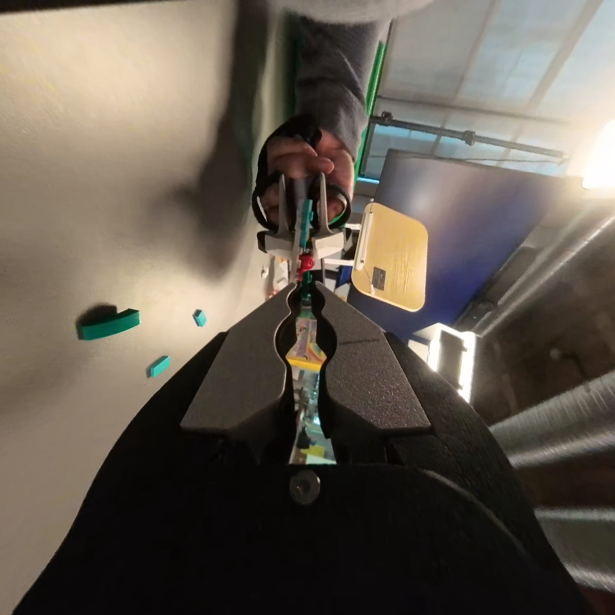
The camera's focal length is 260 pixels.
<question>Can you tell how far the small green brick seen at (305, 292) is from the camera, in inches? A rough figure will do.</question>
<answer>5 inches</answer>
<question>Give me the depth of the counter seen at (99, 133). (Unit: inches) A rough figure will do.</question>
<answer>4 inches</answer>
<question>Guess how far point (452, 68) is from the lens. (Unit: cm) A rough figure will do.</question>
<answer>215 centimeters</answer>
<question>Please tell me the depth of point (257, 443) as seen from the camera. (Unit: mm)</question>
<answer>70 millimeters</answer>
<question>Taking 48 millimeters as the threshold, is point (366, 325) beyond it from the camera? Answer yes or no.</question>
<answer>yes</answer>
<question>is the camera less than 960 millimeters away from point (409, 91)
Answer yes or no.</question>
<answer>no</answer>
